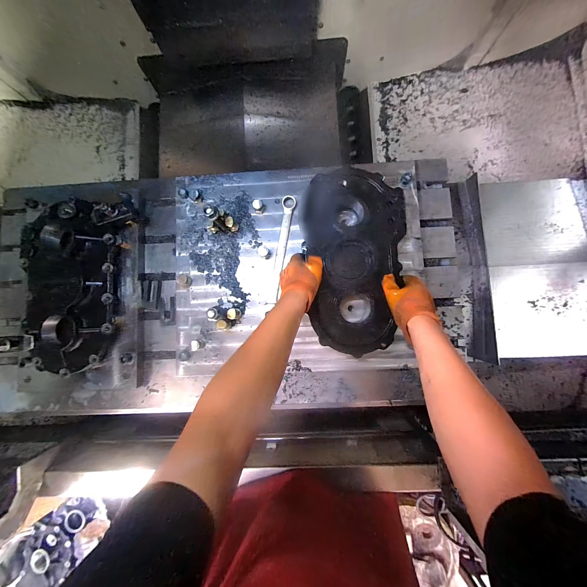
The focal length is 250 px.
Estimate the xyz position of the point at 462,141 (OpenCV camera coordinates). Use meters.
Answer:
(0.748, -0.675, 1.107)

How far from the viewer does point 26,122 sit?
117.3 cm

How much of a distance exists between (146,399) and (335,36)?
1459mm

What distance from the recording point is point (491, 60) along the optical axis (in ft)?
3.59

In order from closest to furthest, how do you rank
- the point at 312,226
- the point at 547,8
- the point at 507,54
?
the point at 312,226 → the point at 547,8 → the point at 507,54

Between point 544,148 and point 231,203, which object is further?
point 544,148

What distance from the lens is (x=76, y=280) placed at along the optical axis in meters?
0.63

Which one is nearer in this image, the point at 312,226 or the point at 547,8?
the point at 312,226

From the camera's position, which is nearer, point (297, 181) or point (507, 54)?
point (297, 181)

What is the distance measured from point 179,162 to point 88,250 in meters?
0.69

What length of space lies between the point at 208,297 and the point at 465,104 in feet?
4.55

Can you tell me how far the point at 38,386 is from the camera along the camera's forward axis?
66.3 cm

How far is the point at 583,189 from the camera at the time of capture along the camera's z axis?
76.8cm

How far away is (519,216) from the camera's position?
807mm

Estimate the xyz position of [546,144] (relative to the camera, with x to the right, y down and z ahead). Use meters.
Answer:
(1.040, -0.613, 1.027)

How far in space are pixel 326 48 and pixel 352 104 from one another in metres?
0.26

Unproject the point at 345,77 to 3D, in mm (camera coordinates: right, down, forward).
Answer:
(243, -1006, 1165)

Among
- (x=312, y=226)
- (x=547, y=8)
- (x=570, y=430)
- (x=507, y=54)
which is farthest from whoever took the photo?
(x=507, y=54)

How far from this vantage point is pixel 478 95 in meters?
1.11

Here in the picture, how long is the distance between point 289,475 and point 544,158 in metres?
1.50

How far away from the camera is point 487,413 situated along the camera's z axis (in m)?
0.31

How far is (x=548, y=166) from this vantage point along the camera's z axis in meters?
1.01

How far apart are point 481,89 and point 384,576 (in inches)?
68.64
